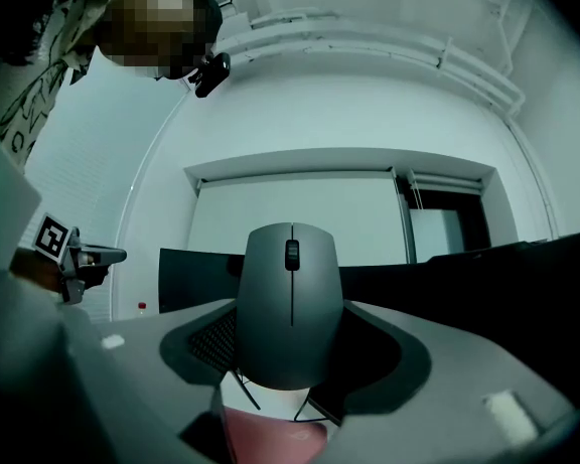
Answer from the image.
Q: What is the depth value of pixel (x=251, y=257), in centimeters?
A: 10.9 cm
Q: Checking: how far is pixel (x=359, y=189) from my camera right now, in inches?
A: 30.0 in
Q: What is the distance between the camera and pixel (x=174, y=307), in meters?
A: 0.448 m
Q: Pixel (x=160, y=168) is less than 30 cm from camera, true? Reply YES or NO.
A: NO
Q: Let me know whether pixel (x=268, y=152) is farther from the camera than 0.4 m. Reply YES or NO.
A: YES
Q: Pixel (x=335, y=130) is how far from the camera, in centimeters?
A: 71.7 cm
